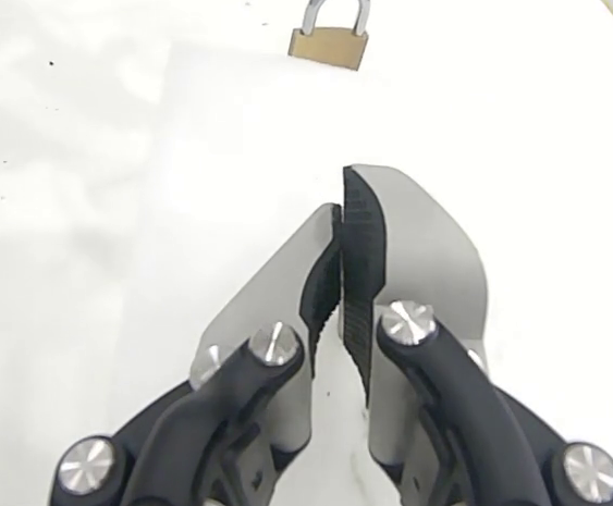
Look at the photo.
Estimate the camera's range to the lock at (332,33).
1) 0.46 m 2) 0.10 m 3) 0.17 m 4) 0.28 m
4
Estimate the real-world distance between the surface at (394,78) and the surface at (166,226).
1) 0.18 m 2) 0.10 m
1
which is deeper the surface at (292,319) or the surface at (326,478)
1) the surface at (292,319) 2) the surface at (326,478)
2
What's the spatial distance between the surface at (195,158) and the lock at (332,33)?
1) 0.06 m 2) 0.11 m
2
Can you see whether the surface at (195,158) or the surface at (394,78) is farther from the camera?
1) the surface at (394,78) 2) the surface at (195,158)
1
How far is it from the surface at (326,478) over to the surface at (10,274)?
1) 0.05 m 2) 0.08 m 3) 0.03 m 4) 0.14 m
4
Depth to the surface at (10,274), please.
1) 0.80 m 2) 0.20 m 3) 0.10 m 4) 0.40 m
2
For this image, determine the depth of the surface at (89,150).
1) 0.24 m 2) 0.13 m
1
